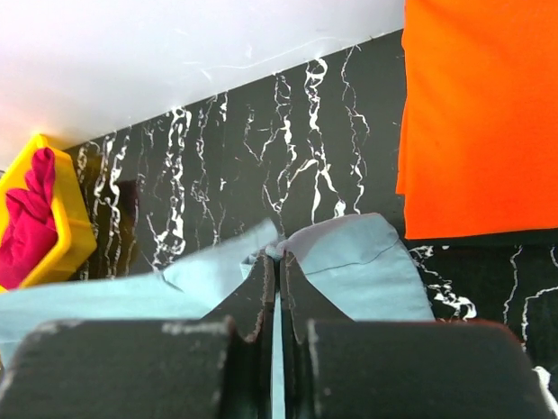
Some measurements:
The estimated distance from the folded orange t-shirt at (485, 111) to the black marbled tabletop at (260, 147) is 241 mm.
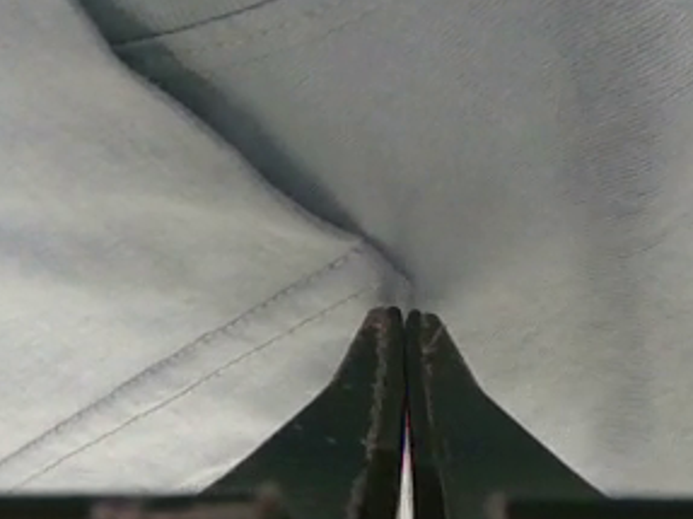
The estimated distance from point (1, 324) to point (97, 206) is 37 mm.
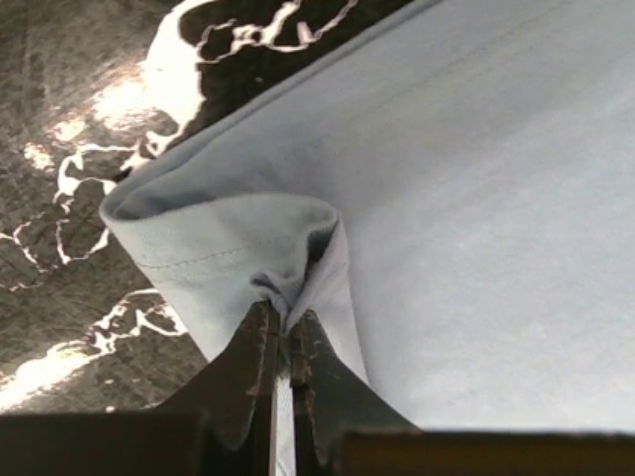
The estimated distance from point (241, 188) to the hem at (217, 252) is 20 mm.
